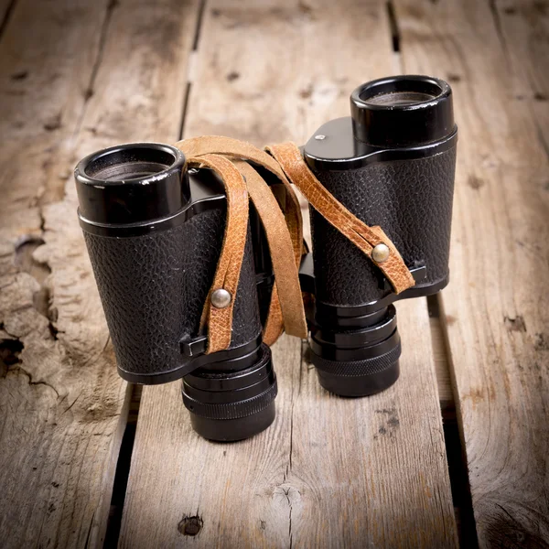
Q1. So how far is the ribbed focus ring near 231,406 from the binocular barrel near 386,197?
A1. They're about 10.2 cm apart.

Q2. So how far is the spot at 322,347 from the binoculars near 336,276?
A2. They're about 3.4 cm apart.

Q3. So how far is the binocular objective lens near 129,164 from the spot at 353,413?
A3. They're about 14.5 cm apart.

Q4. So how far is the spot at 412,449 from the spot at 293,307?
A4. They're about 7.4 cm apart.

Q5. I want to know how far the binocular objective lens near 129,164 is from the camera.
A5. Roughly 49.2 cm.

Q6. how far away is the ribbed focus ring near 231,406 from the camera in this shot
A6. The camera is 52.4 cm from the ribbed focus ring near 231,406.

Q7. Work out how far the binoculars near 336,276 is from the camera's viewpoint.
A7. Maybe 53.0 cm.

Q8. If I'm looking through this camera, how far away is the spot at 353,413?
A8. About 55.4 cm.

